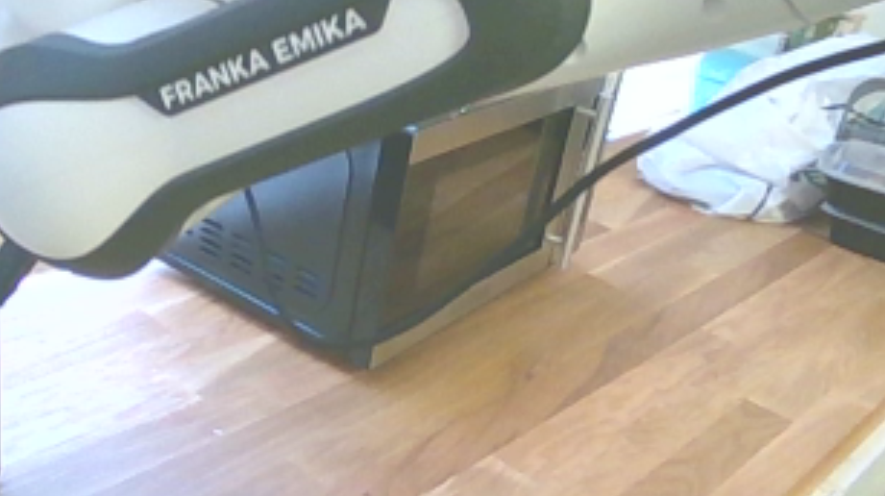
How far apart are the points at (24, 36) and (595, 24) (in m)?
0.273
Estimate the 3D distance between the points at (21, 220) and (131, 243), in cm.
4.3
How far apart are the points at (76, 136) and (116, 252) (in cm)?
4.8
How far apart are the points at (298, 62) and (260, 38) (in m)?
0.015
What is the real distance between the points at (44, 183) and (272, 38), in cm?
10.7
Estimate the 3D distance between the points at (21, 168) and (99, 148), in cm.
3.4
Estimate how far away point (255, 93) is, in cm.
39.1
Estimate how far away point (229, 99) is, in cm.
39.5
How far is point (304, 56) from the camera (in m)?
0.380
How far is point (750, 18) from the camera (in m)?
0.374
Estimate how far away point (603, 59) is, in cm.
37.8
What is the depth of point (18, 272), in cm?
71.6
